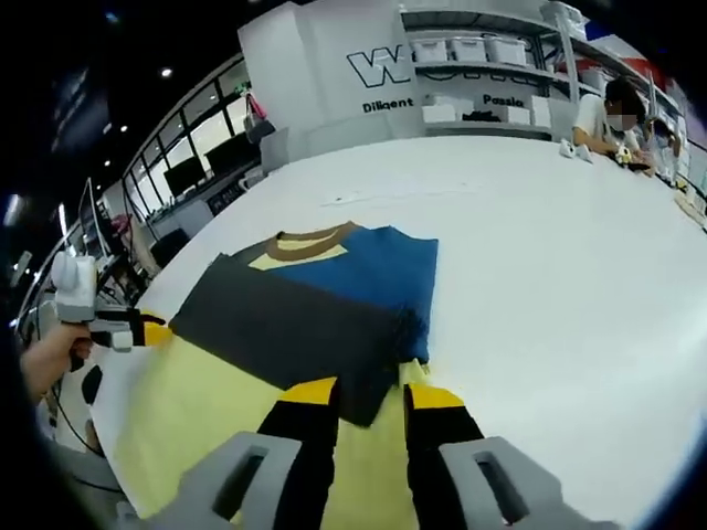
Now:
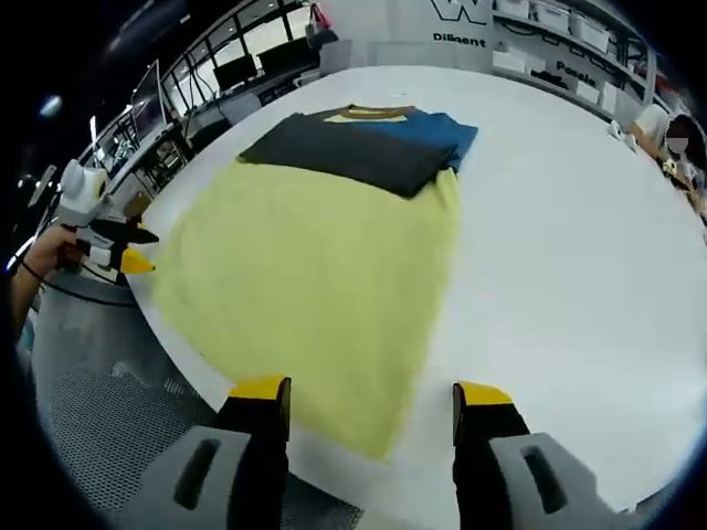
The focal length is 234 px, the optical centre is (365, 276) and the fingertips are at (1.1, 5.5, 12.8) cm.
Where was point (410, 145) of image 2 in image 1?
[349, 308]
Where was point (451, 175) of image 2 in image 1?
[418, 370]
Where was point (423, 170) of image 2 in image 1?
[375, 371]
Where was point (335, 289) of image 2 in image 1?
out of view
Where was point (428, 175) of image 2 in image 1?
[385, 378]
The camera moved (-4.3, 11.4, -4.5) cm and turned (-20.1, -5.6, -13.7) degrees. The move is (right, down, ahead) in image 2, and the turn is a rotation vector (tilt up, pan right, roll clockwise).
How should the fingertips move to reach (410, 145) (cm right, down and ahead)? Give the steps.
Match in image 1: (349, 308)
Lens distortion: too large to triangulate
Depth by eye: about 24.0 cm
Right of the camera: about 5.3 cm
Down from the camera: about -15.5 cm
From the fingertips = (right, down, depth) - fingertips = (5.3, -15.5, 24.0) - (1.1, 5.5, 12.8) = (4.2, -21.0, 11.2) cm
Between the fingers? no
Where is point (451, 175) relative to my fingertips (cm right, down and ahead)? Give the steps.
Match in image 1: (418, 370)
Lens distortion: too large to triangulate
Depth by eye: about 20.0 cm
Right of the camera: about 8.3 cm
Down from the camera: about -9.8 cm
From the fingertips = (right, down, depth) - fingertips = (8.3, -9.8, 20.0) - (1.1, 5.5, 12.8) = (7.2, -15.3, 7.2) cm
Between the fingers? no
